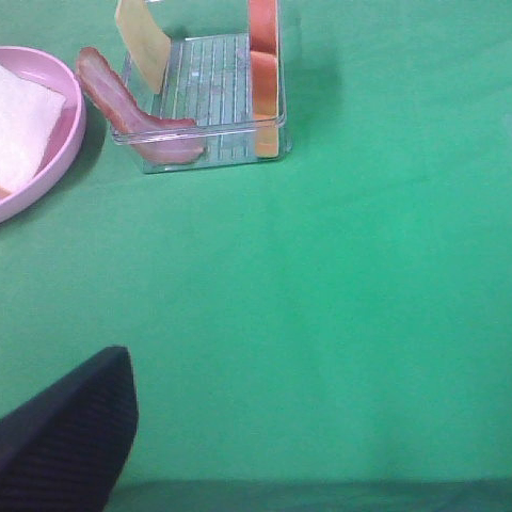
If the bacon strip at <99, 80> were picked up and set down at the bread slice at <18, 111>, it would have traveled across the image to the left.
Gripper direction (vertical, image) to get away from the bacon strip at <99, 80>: down.
